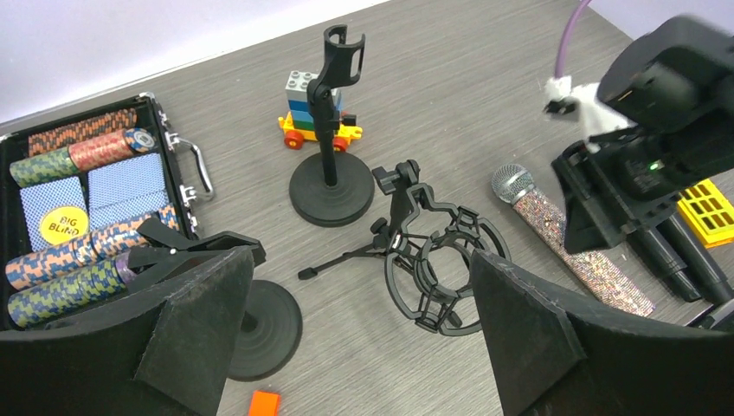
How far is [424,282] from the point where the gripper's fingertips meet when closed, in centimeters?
12.8

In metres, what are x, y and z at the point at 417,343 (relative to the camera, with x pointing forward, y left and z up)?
(0.416, -0.057, -0.150)

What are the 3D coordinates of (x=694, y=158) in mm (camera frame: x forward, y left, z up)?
(281, -248, 38)

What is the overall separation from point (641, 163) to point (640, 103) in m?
0.079

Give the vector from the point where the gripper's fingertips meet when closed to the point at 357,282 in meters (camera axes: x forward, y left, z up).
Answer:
(0.299, 0.008, -0.070)

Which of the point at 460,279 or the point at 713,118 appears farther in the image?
the point at 460,279

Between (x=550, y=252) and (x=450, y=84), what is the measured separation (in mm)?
309

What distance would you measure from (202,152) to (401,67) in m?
0.345

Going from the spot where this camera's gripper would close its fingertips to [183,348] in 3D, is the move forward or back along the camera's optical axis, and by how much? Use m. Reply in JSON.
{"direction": "back", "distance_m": 0.056}

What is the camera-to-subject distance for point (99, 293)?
399 mm

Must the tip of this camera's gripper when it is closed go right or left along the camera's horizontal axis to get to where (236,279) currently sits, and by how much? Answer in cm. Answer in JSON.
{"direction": "left", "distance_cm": 4.3}

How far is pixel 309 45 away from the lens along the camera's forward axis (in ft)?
2.124

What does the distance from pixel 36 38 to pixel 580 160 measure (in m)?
0.703

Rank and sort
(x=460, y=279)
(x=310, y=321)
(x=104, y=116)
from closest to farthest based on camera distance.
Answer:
(x=310, y=321) < (x=460, y=279) < (x=104, y=116)

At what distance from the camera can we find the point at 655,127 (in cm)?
27.2

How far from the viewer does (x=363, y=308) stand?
43.3cm

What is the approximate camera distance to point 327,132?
1.279 feet

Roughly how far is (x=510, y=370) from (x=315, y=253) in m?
0.372

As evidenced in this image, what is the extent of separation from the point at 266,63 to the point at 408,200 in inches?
18.01

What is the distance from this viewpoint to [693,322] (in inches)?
17.08

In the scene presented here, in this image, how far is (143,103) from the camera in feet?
1.740

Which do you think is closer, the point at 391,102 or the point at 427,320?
the point at 427,320

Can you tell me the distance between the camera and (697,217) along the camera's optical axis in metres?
0.462

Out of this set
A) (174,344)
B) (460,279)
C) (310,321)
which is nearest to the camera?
(174,344)

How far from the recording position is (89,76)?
0.583m

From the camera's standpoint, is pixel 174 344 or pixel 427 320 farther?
pixel 427 320

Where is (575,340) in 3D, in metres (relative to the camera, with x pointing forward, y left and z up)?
(0.076, -0.043, -0.027)
